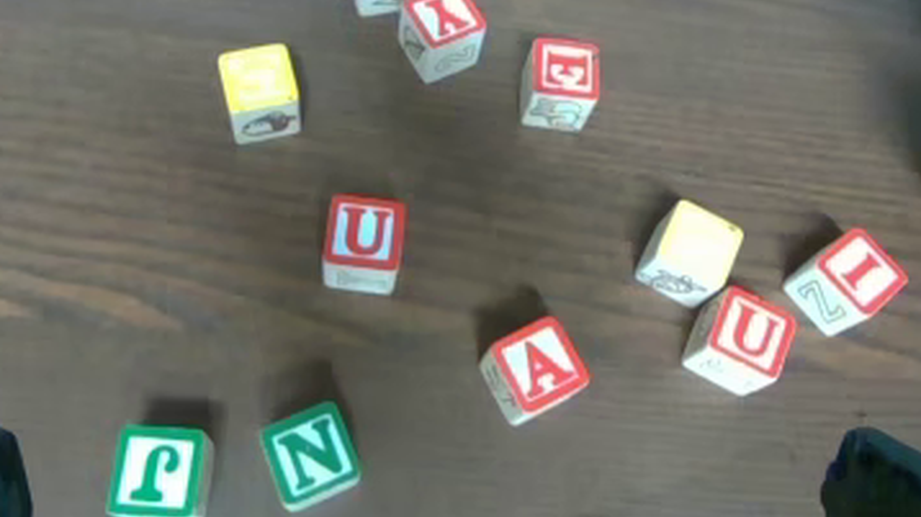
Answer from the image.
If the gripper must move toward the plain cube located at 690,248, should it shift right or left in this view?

Right

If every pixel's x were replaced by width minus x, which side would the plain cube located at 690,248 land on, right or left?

Left

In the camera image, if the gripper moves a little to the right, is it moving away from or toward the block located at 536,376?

Toward

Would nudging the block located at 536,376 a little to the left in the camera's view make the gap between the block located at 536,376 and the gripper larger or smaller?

Smaller

